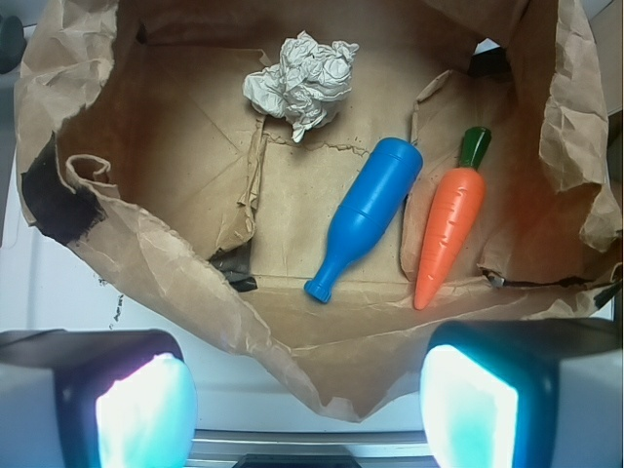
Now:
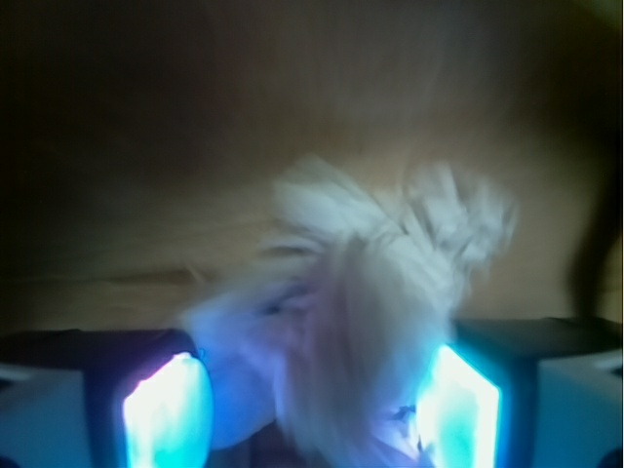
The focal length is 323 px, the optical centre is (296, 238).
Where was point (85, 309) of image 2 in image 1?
[211, 67]
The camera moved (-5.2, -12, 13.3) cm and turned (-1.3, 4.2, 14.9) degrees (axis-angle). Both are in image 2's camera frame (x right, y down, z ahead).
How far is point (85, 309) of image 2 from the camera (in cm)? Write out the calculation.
Match in image 1: (211, 67)
Lens distortion: too large to triangulate
Depth: about 7.7 cm
